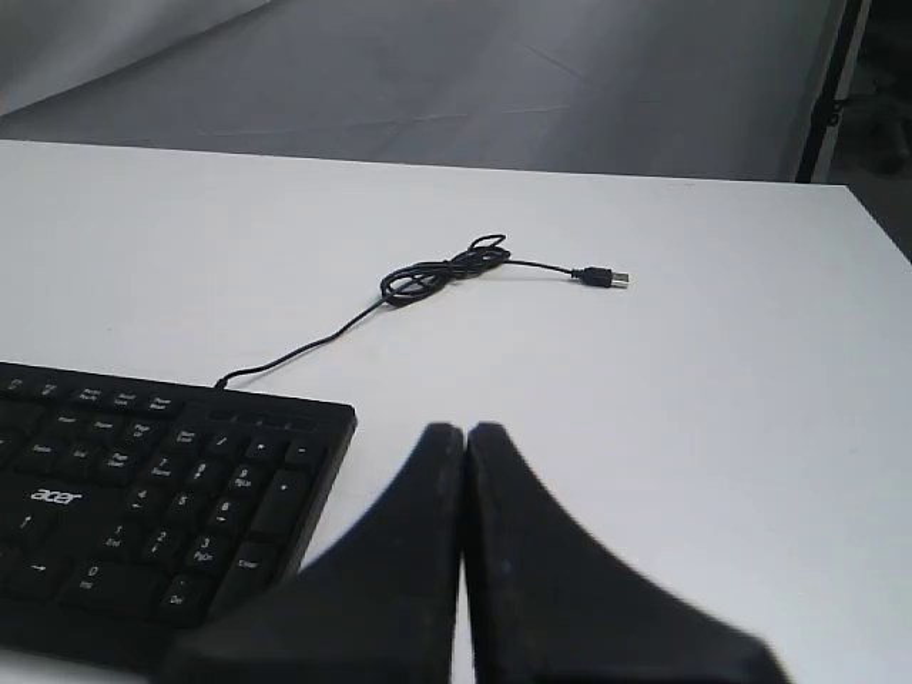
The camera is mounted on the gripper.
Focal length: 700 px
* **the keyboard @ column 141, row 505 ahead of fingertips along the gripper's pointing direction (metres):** 0.14
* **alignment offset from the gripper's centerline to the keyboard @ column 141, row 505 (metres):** left: 0.12 and down: 0.10
